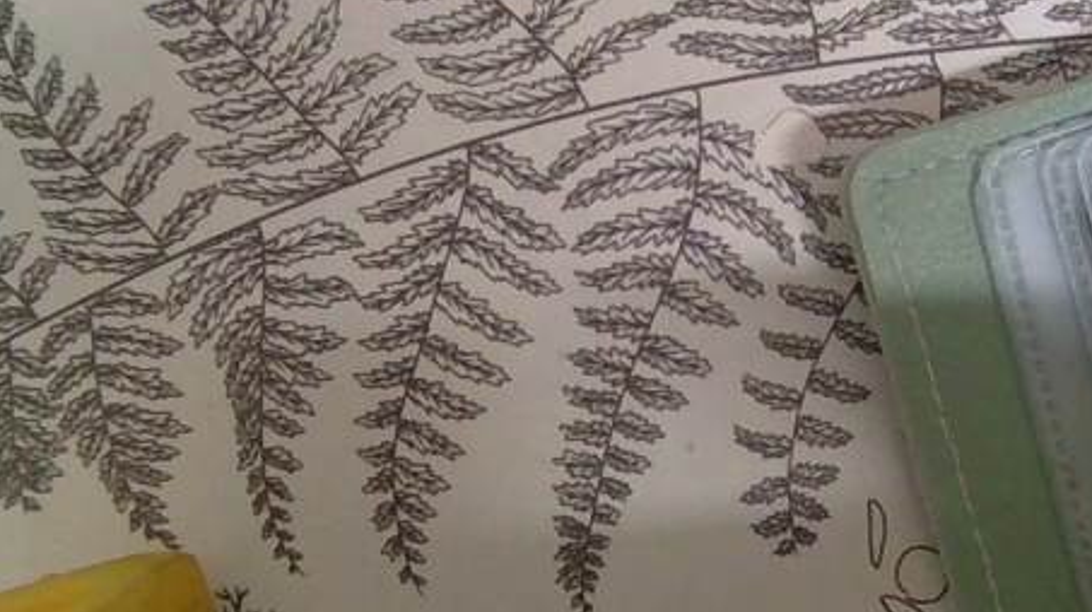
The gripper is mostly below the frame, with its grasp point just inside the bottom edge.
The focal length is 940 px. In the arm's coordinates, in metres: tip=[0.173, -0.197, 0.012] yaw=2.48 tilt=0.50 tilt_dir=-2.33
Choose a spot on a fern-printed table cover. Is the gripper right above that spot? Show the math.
Fern-printed table cover: at (357, 244)
Where the gripper would land: (675, 581)
Offset right in the image: about -0.033 m
Offset up in the image: about 0.035 m
Image right, in the arm's axes = (cos(yaw), sin(yaw)) = (cos(2.48), sin(2.48)) = (-0.789, 0.614)
Image up, in the arm's axes = (-sin(yaw), cos(yaw)) = (-0.614, -0.789)
Move = offset right * image right + offset up * image up = -0.033 * (-0.789, 0.614) + 0.035 * (-0.614, -0.789) = (0.005, -0.048) m
Goal = tip + move = (0.173, -0.197) + (0.005, -0.048) = (0.178, -0.245) m
Length of the move = sqrt(0.005^2 + (-0.048)^2) = 0.048 m
Lined up (within 0.02 m)? 0.048 >= 0.02, so no
